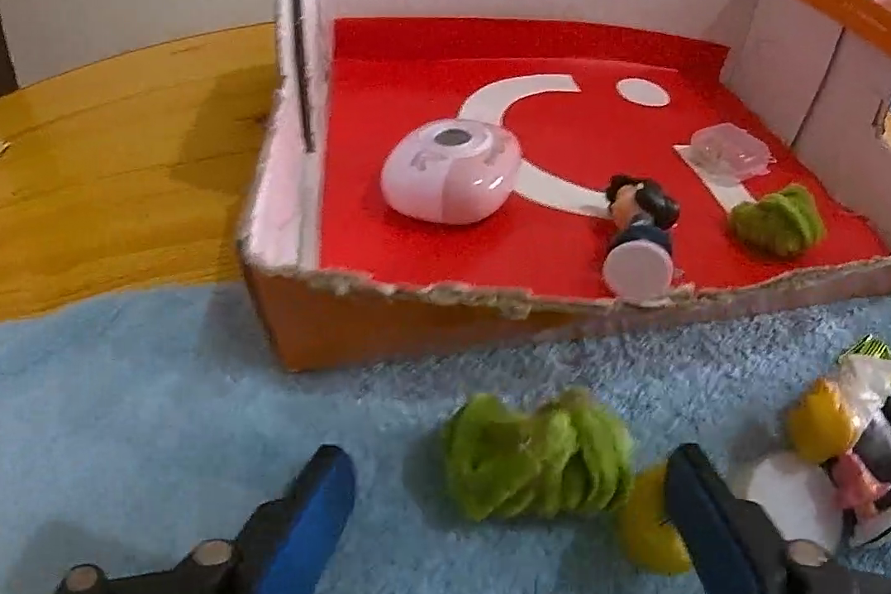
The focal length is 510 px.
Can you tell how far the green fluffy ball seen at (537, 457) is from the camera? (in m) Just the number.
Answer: 0.11
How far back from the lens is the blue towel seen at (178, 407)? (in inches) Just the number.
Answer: 5
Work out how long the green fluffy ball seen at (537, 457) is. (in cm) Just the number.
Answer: 5
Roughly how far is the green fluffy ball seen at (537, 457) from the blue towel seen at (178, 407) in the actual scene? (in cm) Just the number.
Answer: 11
